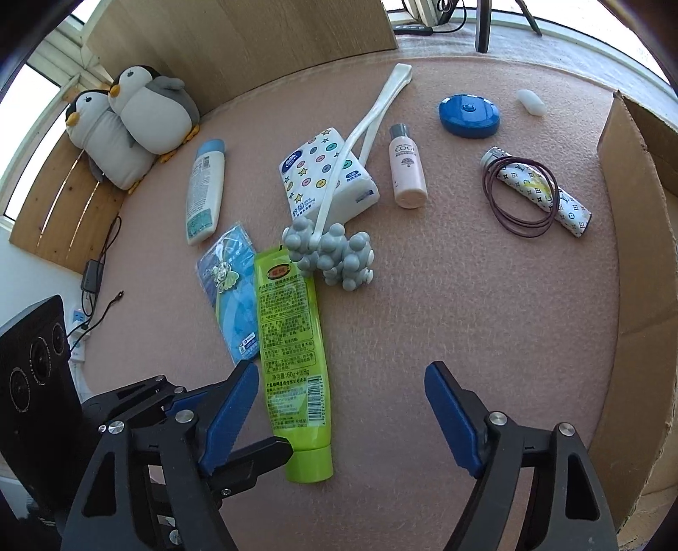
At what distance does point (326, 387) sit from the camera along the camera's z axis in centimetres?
13.7

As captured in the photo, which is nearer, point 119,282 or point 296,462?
point 296,462

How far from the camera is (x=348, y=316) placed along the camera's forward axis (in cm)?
15.5

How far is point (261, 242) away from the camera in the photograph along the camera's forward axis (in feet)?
0.65

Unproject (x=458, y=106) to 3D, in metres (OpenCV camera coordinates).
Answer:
(0.092, -0.147, 0.150)

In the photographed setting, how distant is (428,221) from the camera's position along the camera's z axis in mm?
151

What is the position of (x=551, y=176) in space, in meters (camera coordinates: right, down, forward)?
(0.136, -0.076, 0.114)

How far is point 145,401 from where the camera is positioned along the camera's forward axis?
0.12 meters

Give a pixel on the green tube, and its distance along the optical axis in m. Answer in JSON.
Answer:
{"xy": [293, 352], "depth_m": 0.148}

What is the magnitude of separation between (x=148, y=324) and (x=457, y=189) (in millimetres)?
330

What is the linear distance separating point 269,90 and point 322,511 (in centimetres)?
48.8

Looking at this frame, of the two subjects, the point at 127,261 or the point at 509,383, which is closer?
the point at 509,383

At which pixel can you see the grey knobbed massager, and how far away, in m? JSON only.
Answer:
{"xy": [335, 254], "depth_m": 0.123}

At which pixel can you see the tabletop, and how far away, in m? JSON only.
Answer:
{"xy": [423, 297], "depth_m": 0.141}

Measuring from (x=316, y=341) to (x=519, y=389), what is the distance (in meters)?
0.12

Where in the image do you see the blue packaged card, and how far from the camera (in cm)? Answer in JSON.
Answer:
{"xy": [231, 293], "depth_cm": 18.9}

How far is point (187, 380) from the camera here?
0.638ft

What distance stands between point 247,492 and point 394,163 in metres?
0.26

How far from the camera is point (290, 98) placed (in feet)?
0.86

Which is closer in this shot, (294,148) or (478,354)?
(478,354)

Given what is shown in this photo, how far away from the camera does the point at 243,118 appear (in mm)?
294
